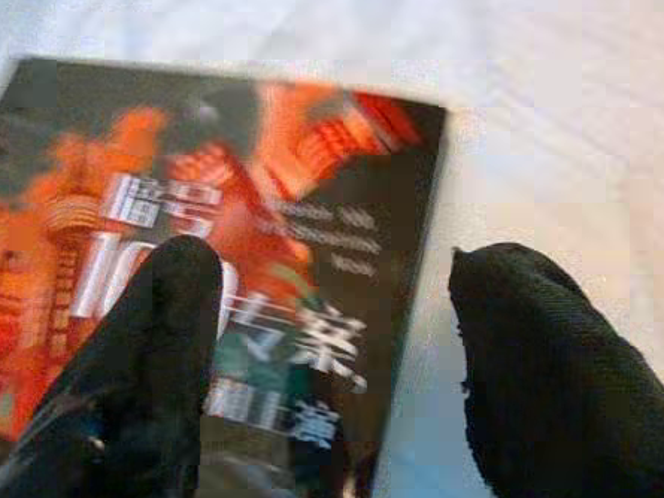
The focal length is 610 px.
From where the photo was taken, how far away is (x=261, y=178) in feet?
0.535

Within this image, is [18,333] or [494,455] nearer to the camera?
[494,455]

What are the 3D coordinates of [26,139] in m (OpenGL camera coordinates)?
(-0.095, 0.034, -0.182)

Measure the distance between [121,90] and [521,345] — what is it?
15.0 centimetres

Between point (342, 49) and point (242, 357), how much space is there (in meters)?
0.093

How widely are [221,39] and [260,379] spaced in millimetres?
105

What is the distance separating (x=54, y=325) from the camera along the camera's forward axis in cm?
16.0

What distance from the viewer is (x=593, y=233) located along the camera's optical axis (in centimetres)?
15.0

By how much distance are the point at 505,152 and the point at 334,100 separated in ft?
0.158

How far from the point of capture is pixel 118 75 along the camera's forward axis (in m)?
0.184

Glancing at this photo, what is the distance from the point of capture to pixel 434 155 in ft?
0.523

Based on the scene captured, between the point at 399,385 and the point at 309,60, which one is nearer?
the point at 399,385

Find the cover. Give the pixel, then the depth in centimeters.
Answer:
(44, 243), 16.9 centimeters

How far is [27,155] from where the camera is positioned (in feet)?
0.589

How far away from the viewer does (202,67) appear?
0.592ft

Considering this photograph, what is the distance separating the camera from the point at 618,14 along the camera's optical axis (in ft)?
0.555

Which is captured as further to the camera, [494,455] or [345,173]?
[345,173]

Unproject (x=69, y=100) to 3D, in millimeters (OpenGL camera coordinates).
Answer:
(-83, 47, -184)
